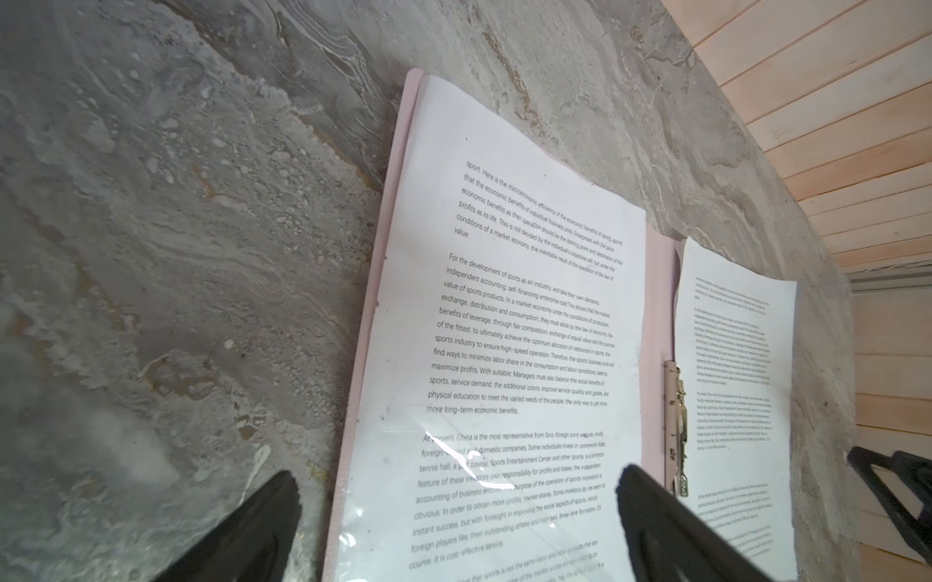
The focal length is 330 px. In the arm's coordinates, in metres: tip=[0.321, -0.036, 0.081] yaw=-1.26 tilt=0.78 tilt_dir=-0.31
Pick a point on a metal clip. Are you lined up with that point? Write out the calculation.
Metal clip: pixel (674, 417)
Going straight down, the gripper lands at: (382, 436)
Gap right in the picture ≈ 0.240 m
Gap up in the picture ≈ -0.015 m, ignoring height (the point only appears above the landing spot because of the viewpoint)
Picture right, in the arm's axes = (cos(yaw), sin(yaw)) = (cos(-1.26), sin(-1.26)) = (0.306, -0.952)
Picture up, in the arm's axes = (-sin(yaw), cos(yaw)) = (0.952, 0.306)
Move = gap right · picture right + gap up · picture up = 0.240 · (0.306, -0.952) + (-0.015) · (0.952, 0.306) = (0.059, -0.233) m
New position = tip + move = (0.321, -0.036) + (0.059, -0.233) = (0.380, -0.269) m
Length of the move = √(0.059² + (-0.233)²) = 0.240 m
Lined up (within 0.02 m)? 0.240 ≥ 0.02, so no
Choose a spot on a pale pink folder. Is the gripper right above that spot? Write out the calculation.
Pale pink folder: pixel (661, 251)
Going straight down, the gripper lands at: (382, 436)
Gap right in the picture ≈ 0.250 m
Gap up in the picture ≈ 0.116 m
Picture right, in the arm's axes = (cos(yaw), sin(yaw)) = (cos(-1.26), sin(-1.26)) = (0.306, -0.952)
Picture up, in the arm's axes = (-sin(yaw), cos(yaw)) = (0.952, 0.306)
Move = gap right · picture right + gap up · picture up = 0.250 · (0.306, -0.952) + 0.116 · (0.952, 0.306) = (0.187, -0.203) m
New position = tip + move = (0.321, -0.036) + (0.187, -0.203) = (0.508, -0.239) m
Length of the move = √(0.187² + (-0.203)²) = 0.276 m
Lined up (within 0.02 m)? 0.276 ≥ 0.02, so no
